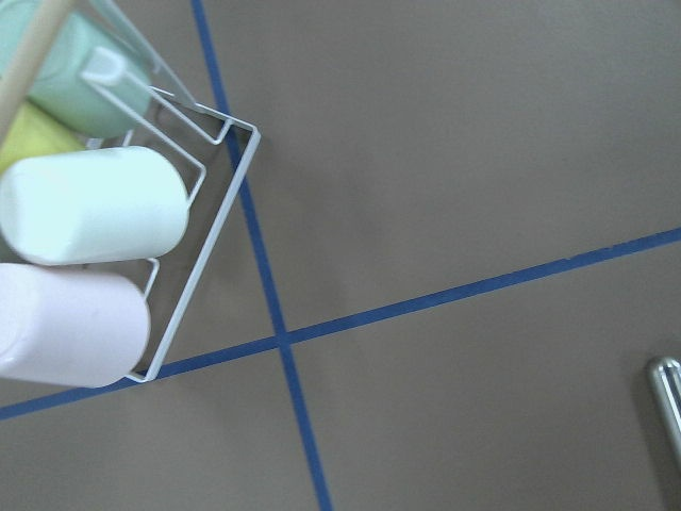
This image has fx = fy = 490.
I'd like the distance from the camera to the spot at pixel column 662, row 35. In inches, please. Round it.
16
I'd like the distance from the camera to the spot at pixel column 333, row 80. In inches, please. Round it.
17
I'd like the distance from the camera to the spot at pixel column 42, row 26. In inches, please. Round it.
10
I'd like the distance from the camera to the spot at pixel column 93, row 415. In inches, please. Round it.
16
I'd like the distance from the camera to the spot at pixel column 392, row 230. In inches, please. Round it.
16
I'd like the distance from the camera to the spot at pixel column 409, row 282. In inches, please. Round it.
16
